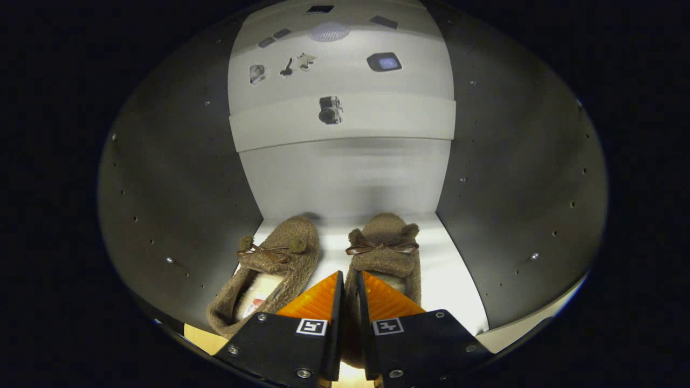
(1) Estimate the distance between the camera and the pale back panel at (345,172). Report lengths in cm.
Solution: around 25.9 cm
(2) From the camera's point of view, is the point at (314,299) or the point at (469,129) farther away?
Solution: the point at (469,129)
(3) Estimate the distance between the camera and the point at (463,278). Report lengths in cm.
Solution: around 17.5 cm
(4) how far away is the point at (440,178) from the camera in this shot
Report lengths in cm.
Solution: around 26.2 cm
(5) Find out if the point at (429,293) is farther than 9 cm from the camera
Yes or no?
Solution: yes
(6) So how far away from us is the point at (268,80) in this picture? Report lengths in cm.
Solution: around 17.1 cm
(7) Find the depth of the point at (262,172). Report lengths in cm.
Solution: around 25.8 cm
